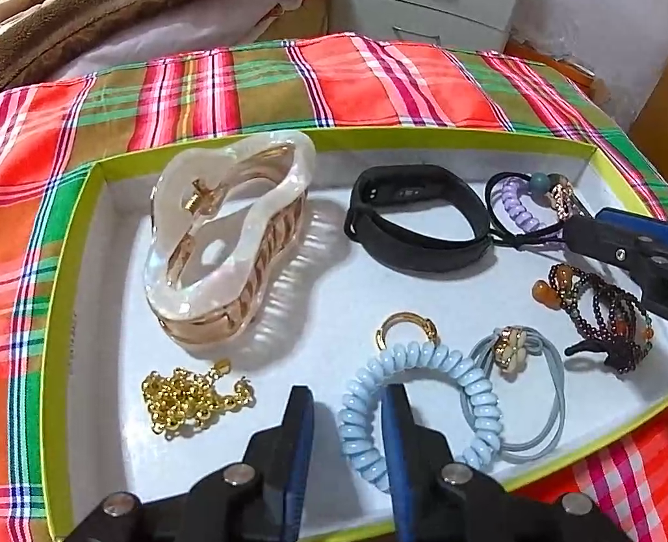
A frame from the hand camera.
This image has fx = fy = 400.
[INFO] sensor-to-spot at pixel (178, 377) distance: 128 millimetres
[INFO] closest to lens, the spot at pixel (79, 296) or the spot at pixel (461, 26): the spot at pixel (79, 296)
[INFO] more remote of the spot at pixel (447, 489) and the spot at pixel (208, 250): the spot at pixel (208, 250)
